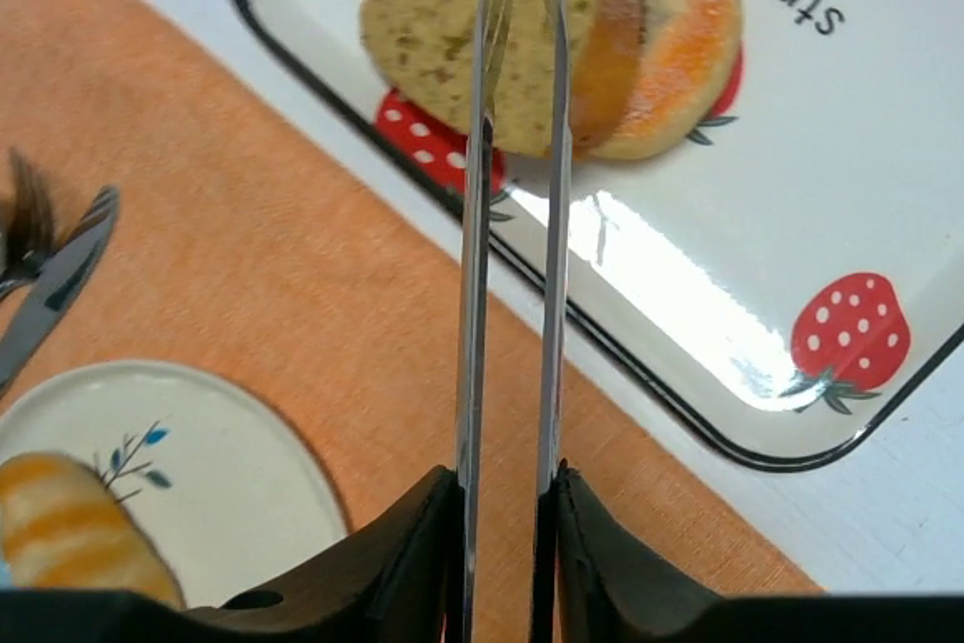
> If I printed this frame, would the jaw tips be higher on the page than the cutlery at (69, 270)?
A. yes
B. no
B. no
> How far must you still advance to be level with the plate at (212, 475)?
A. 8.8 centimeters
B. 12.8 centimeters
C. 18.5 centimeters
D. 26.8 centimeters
A. 8.8 centimeters
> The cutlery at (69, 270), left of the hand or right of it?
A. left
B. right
A. left
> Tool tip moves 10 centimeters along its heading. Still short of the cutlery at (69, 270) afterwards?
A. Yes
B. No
A. Yes
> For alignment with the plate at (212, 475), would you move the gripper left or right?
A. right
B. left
B. left
